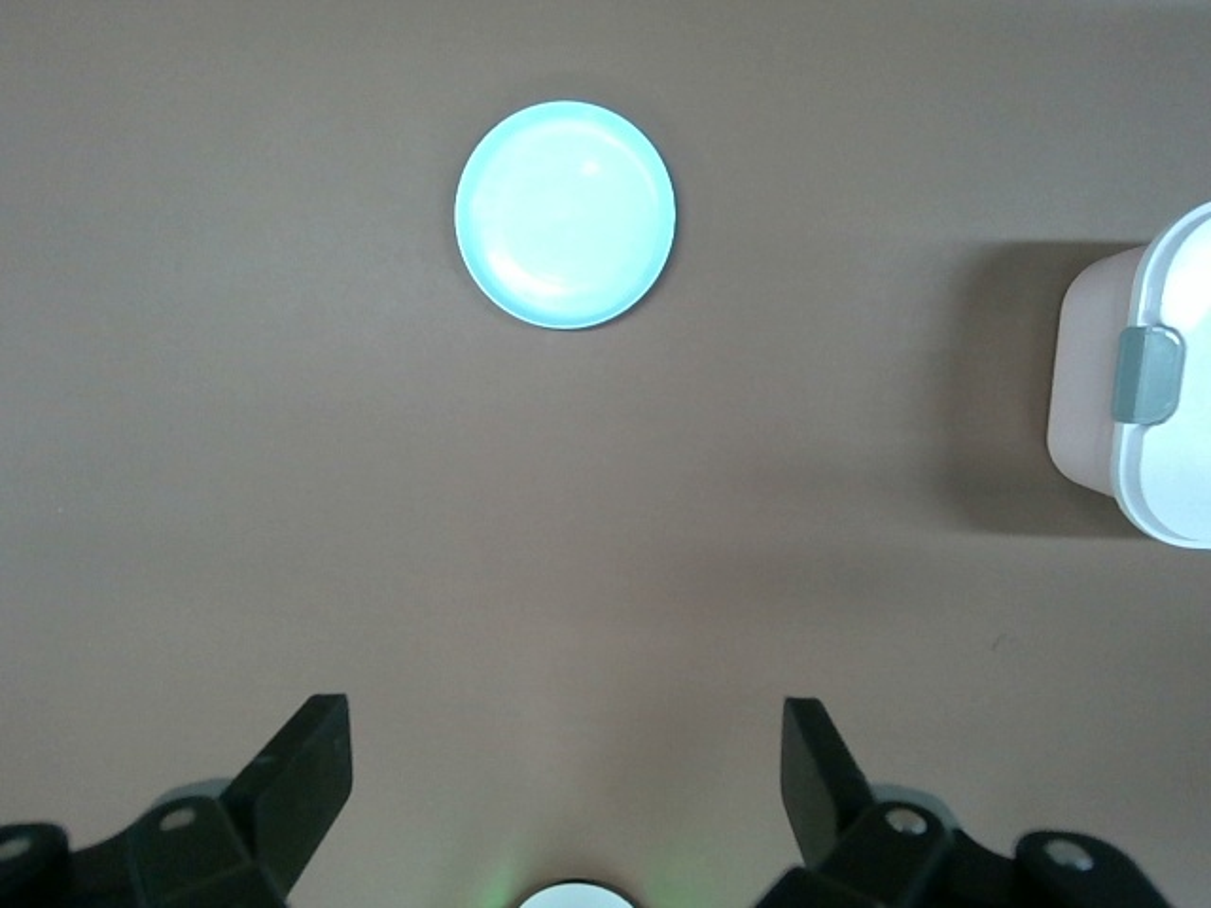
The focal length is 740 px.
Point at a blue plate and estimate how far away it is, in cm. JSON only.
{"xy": [564, 207], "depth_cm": 62.3}
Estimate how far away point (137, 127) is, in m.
0.630
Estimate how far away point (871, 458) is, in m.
0.655
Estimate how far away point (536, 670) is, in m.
0.691
